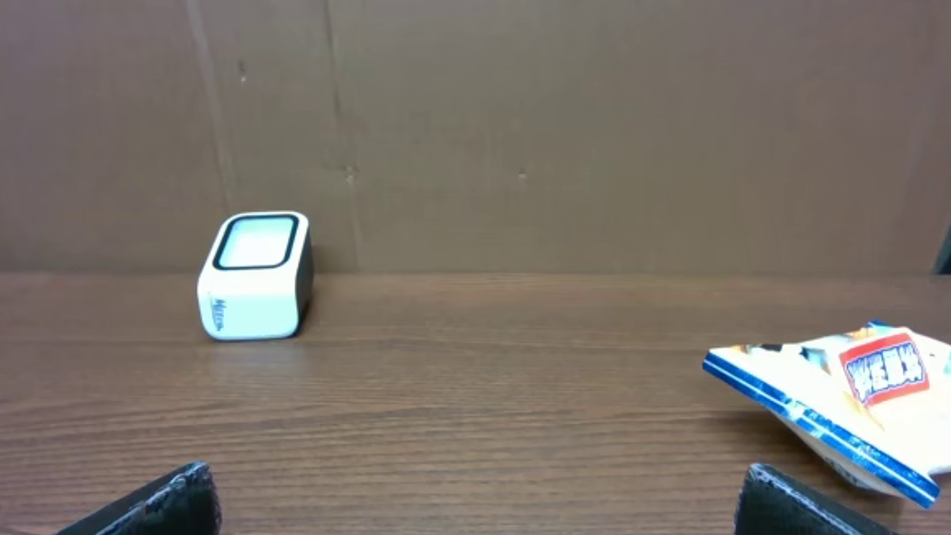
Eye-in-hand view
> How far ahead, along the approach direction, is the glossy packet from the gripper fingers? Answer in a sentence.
The forward offset of the glossy packet from the gripper's fingertips along the gripper's axis is 22.4 cm.
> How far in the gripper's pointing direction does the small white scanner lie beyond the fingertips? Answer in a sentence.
Counting only the direction the gripper points, the small white scanner is ahead of the jaw tips by 38.1 cm.
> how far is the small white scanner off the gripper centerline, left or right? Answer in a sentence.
The sideways correction needed to align the end effector with the small white scanner is 20.3 cm to the left.
